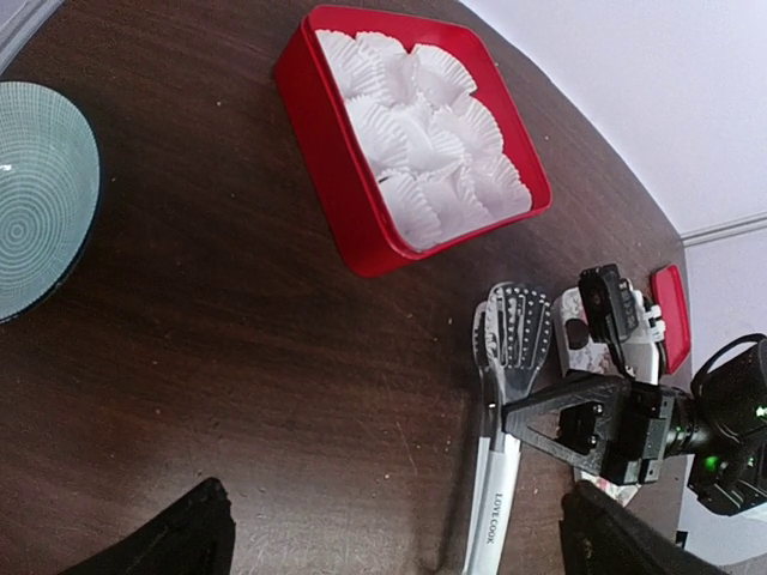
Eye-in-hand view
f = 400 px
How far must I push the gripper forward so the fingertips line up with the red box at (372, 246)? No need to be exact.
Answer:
6 in.
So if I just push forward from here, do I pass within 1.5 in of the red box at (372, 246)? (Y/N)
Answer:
Y.
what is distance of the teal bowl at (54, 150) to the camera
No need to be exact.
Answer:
6 in.
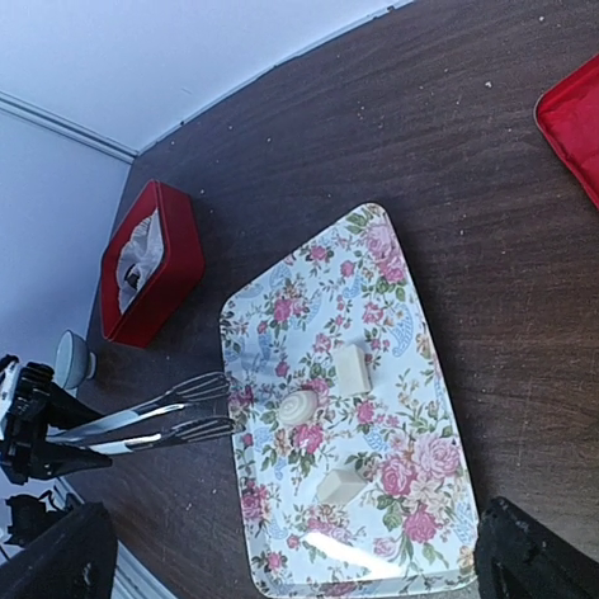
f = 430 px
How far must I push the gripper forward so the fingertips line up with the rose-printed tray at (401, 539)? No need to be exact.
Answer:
4 in.
